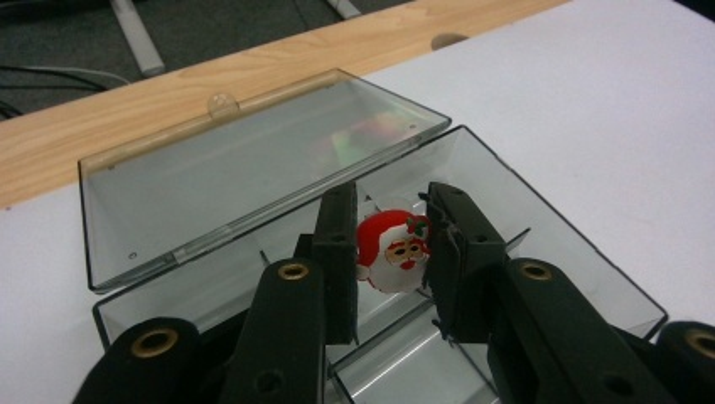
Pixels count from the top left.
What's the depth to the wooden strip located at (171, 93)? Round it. Estimated at 0.28 metres.
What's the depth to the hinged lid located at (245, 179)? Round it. Estimated at 0.21 metres.
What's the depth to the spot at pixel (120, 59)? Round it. Estimated at 1.21 metres.
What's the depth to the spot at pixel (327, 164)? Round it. Estimated at 0.22 metres.
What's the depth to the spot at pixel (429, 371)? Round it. Estimated at 0.16 metres.
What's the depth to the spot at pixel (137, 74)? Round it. Estimated at 1.18 metres.
